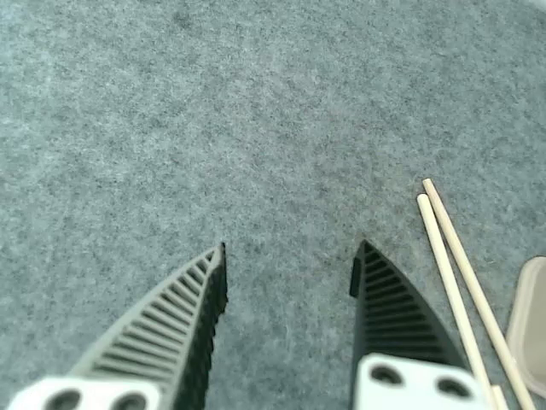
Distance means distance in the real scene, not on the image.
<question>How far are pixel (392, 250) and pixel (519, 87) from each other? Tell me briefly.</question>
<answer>Estimated: 0.146 meters.</answer>
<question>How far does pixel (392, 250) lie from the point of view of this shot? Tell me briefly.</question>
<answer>I'd estimate 0.183 meters.</answer>
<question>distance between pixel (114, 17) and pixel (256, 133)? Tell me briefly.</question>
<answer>Best guess: 0.087 meters.</answer>
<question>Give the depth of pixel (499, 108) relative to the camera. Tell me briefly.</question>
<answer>About 0.229 meters from the camera.</answer>
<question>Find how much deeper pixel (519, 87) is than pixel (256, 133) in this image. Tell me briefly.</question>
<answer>Pixel (519, 87) is 0.056 meters farther back.</answer>
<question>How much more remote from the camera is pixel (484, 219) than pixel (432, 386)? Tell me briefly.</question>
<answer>By about 0.130 meters.</answer>
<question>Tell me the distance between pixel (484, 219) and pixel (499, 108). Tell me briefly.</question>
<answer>Best guess: 0.075 meters.</answer>
